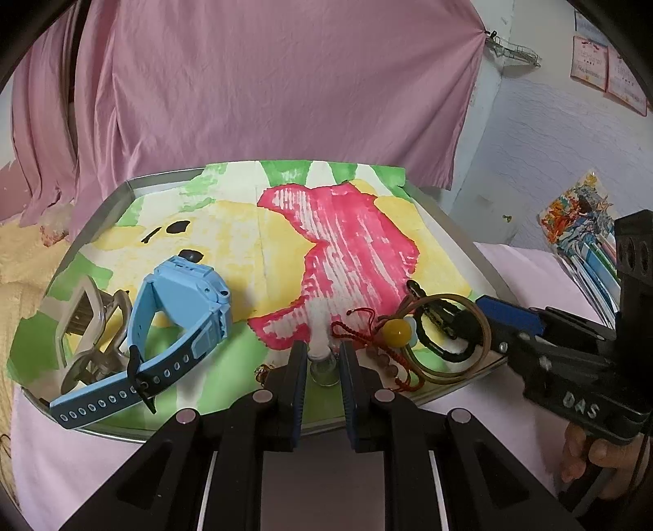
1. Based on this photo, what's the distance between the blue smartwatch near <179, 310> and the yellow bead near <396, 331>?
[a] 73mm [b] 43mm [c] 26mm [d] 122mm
[d] 122mm
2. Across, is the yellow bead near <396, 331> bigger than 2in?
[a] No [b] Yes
[a] No
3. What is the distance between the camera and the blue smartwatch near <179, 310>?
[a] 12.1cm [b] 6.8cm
[a] 12.1cm
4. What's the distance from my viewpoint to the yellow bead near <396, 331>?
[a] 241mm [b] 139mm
[b] 139mm
